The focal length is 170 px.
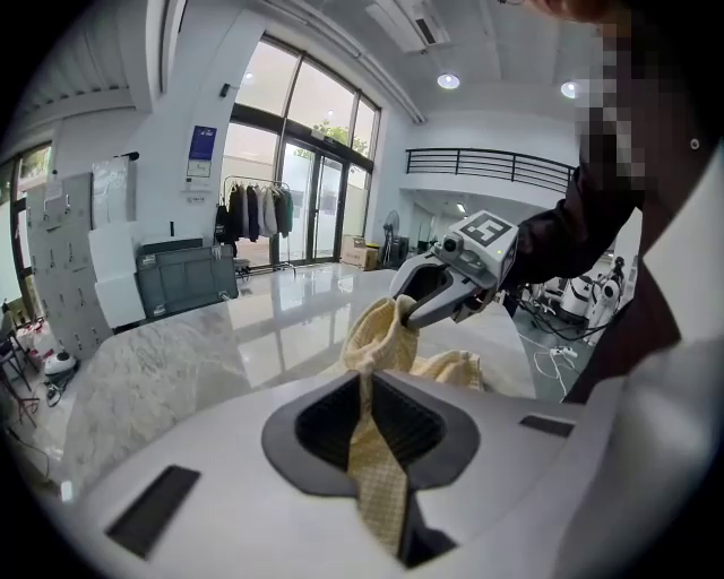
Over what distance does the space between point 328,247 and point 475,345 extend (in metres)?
3.823

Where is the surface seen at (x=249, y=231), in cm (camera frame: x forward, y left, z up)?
(198.8, 152.5, 76.9)

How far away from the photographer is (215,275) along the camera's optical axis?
161.7cm

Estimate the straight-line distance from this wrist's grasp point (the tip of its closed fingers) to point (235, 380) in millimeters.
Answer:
218

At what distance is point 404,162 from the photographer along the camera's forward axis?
4.552 m

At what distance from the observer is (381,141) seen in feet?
12.298

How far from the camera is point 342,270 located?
3.574 meters

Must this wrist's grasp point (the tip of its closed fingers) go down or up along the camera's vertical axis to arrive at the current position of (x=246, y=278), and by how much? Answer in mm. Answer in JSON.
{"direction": "up", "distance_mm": 210}

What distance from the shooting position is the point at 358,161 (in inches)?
142.29

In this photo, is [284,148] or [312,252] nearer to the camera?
[284,148]

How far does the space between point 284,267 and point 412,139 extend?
17.767 feet

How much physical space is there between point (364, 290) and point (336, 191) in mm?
3705

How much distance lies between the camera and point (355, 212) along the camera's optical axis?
13.799 ft

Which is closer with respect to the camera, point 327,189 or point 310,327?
point 310,327

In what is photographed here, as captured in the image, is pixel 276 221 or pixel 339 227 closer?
pixel 276 221

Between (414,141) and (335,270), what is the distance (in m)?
4.810

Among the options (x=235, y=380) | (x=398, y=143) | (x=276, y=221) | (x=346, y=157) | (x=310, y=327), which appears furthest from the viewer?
(x=398, y=143)

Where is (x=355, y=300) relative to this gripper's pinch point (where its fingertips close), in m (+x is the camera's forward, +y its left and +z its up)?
(0.420, 0.030, 0.016)

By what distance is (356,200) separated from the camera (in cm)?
412.3

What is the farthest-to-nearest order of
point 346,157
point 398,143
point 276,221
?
point 398,143 → point 346,157 → point 276,221

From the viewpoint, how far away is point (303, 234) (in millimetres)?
3253

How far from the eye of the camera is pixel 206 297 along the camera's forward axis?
157.3 centimetres

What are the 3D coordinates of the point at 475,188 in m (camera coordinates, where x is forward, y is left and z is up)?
(3.527, -2.880, 2.562)

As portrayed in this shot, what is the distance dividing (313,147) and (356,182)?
1469mm

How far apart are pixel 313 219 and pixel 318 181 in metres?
0.809

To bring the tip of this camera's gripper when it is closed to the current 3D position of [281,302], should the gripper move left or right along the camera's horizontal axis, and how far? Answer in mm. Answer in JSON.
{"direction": "left", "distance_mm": 234}

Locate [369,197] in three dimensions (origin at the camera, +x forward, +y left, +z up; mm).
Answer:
(4314, -175, 2478)
